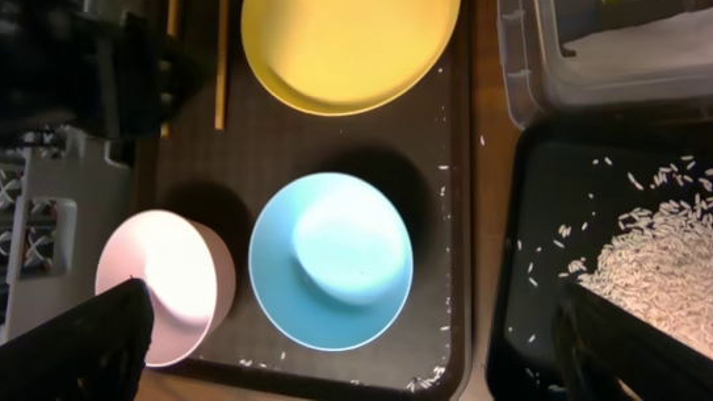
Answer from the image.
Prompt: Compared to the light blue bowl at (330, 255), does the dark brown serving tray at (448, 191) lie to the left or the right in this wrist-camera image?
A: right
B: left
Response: A

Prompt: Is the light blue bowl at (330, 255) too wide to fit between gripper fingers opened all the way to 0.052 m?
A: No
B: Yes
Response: B

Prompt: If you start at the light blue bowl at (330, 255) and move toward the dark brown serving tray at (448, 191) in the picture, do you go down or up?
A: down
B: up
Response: B

